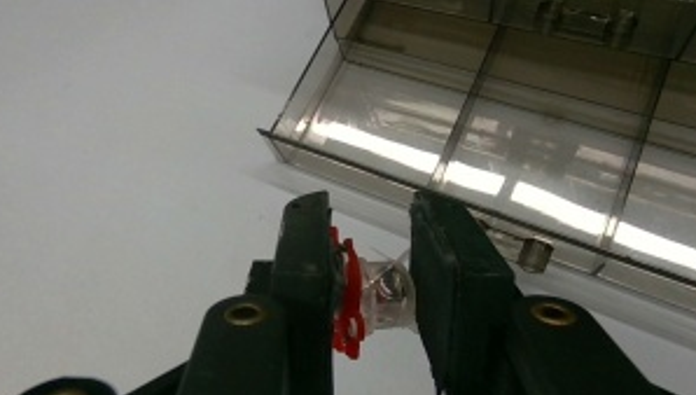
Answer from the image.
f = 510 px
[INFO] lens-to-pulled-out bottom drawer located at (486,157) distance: 232mm
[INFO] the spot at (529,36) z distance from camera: 253mm
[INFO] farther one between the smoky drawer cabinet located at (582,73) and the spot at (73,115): the spot at (73,115)
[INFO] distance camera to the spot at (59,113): 294mm
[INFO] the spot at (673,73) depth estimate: 231mm
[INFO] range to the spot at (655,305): 195mm
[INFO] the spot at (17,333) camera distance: 235mm
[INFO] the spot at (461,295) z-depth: 74mm
